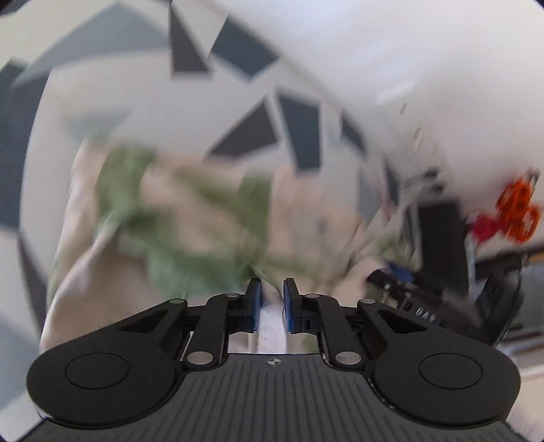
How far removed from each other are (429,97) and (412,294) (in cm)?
36.4

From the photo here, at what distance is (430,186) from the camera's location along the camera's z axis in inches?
24.44

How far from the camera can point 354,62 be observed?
343mm

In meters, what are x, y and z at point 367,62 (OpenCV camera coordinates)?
(0.158, -0.268, 0.339)

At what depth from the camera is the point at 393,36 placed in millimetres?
282

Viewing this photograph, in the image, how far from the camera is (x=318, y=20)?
0.28 meters

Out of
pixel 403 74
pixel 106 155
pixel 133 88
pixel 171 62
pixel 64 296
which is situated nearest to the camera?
pixel 64 296

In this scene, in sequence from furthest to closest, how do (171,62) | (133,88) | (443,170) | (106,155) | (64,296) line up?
(443,170), (171,62), (133,88), (106,155), (64,296)

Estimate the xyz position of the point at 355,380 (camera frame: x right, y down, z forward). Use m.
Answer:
(0.020, 0.039, 0.051)

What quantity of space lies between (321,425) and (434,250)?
31.64 inches

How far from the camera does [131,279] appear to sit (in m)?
0.15

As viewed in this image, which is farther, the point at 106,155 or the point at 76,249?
the point at 106,155

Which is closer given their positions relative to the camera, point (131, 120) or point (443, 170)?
point (131, 120)

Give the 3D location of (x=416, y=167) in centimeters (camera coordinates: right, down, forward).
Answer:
(36.8, -14.1, 56.2)

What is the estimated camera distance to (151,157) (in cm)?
17.8

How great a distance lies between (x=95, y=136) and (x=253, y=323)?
176 millimetres

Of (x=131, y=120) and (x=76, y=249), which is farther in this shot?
(x=131, y=120)

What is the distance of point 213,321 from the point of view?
8.0cm

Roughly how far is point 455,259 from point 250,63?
0.73 m

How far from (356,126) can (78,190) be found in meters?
0.49

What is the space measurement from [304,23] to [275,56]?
77 mm

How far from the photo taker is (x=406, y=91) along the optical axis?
1.229 ft

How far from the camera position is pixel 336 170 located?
0.39 metres
